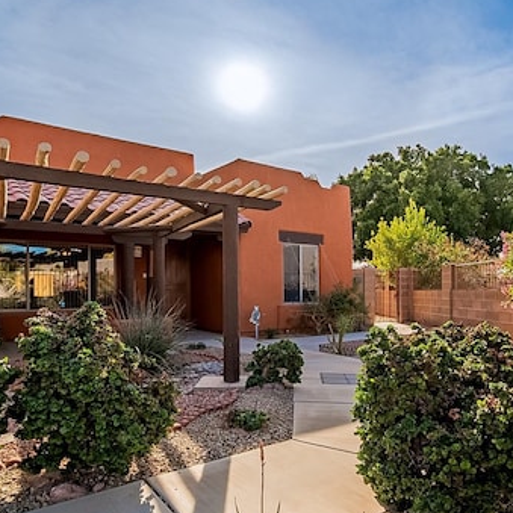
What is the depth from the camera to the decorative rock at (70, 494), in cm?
308.4
